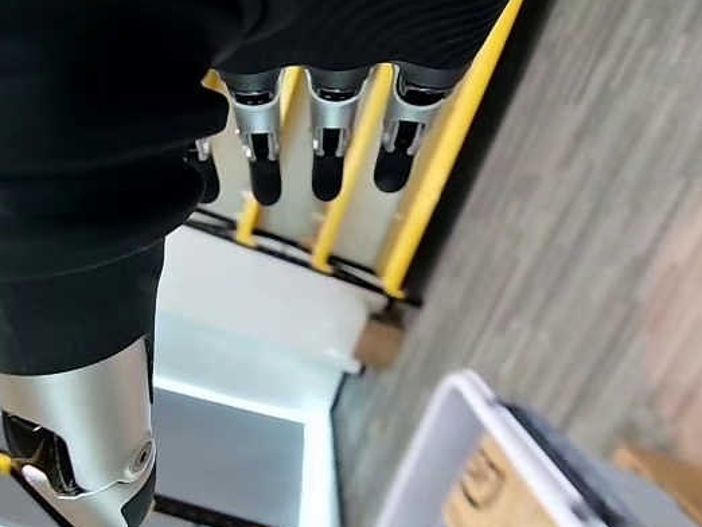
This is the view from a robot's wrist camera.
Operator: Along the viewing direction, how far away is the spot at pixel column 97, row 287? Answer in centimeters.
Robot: 7.9 cm
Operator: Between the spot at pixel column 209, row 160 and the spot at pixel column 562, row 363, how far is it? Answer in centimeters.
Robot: 83.2 cm
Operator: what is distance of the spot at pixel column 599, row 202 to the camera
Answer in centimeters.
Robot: 88.9 cm
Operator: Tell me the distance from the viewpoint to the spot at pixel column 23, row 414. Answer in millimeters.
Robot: 97 mm
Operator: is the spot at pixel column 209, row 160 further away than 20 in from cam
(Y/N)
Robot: N
